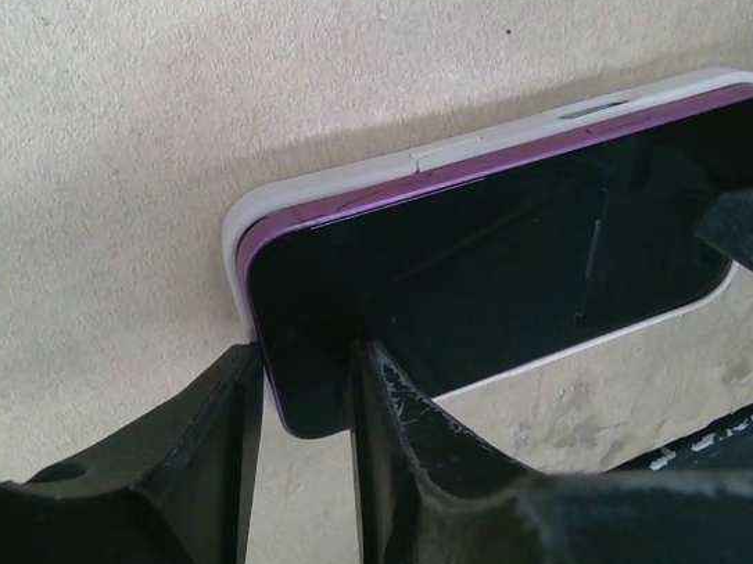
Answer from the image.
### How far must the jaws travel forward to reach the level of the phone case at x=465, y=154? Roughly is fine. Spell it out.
Three centimetres

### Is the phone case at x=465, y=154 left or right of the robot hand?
Right

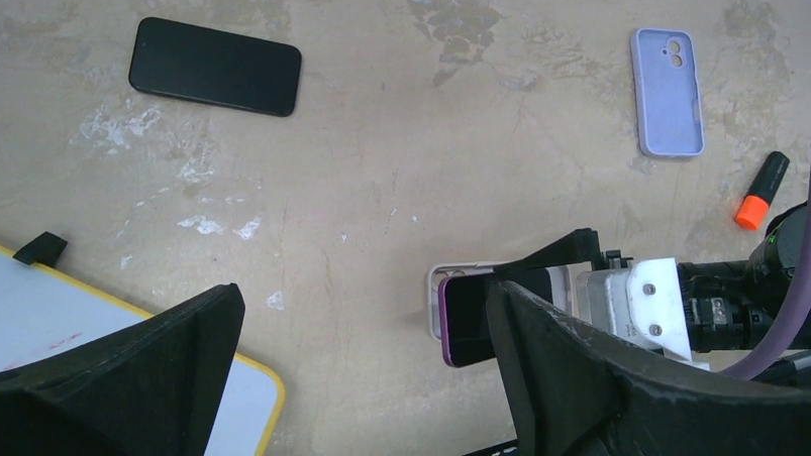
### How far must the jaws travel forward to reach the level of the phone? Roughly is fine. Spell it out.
Eight centimetres

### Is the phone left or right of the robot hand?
Right

